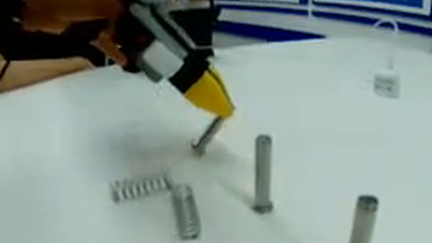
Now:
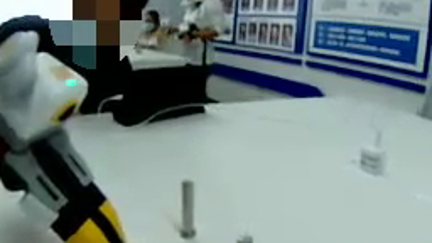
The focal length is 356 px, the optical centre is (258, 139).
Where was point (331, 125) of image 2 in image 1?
[342, 55]
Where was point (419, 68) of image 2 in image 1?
[426, 11]
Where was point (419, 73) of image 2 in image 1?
[426, 16]
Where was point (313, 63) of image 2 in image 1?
[319, 12]
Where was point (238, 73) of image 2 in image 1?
[245, 28]
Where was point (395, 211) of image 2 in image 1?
[413, 128]
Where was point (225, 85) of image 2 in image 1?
[232, 39]
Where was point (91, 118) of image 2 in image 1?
[100, 71]
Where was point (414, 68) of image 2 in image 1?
[421, 11]
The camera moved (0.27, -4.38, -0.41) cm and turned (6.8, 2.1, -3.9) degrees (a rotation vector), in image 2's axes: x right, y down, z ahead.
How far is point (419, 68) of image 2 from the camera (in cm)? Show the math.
Match in image 1: (426, 11)
Lens distortion: too large to triangulate
Depth ≈ 219.6 cm
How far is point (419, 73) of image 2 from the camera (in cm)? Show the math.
Match in image 1: (426, 16)
Lens distortion: too large to triangulate
Depth ≈ 220.9 cm
